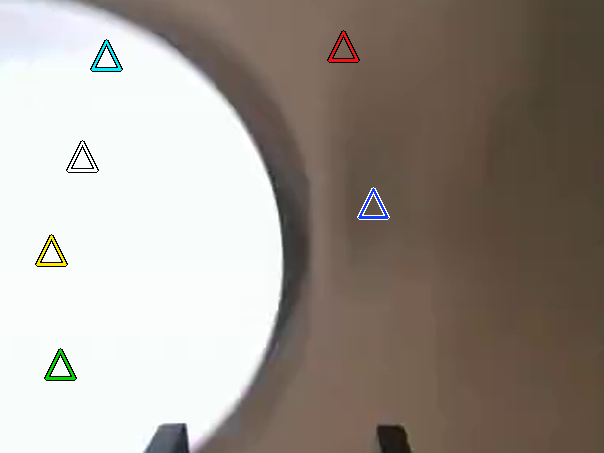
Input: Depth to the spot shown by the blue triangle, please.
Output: 26.4 centimeters.
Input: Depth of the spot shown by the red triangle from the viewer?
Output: 25.4 centimeters or so.
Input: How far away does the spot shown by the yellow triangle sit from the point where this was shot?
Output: Roughly 23.5 centimeters from the viewpoint.
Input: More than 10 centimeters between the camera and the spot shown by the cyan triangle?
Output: yes
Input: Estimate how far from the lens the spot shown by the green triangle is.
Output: Around 24.1 centimeters.
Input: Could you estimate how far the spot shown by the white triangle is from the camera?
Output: It's about 23.4 centimeters away.
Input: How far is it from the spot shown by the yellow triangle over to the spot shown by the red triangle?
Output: Close to 14.2 centimeters.
